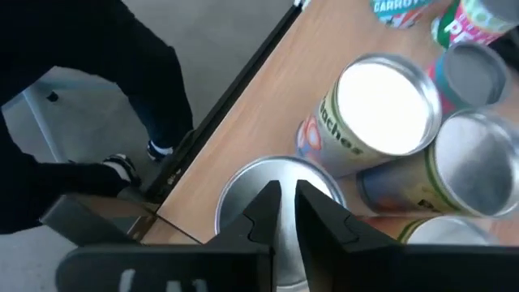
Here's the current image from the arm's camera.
### How far is the silver-topped can @ <469, 74> laterally from where the fingertips are? Roughly is fine. Use a full sentence.
I need to move sideways to line up with the silver-topped can @ <469, 74>, and the move is 7 inches right.

### Give the along-axis distance from the fingertip plane to the silver-topped can @ <469, 74>. Roughly is fine. Use a full sentence.
The axial distance from the jaws to the silver-topped can @ <469, 74> is 6 inches.

### The silver-topped can @ <469, 74>: does the gripper go up or down in its camera picture to point straight at it? Use a full sentence.
Aiming the end effector at the silver-topped can @ <469, 74> requires, in the camera image, a move up.

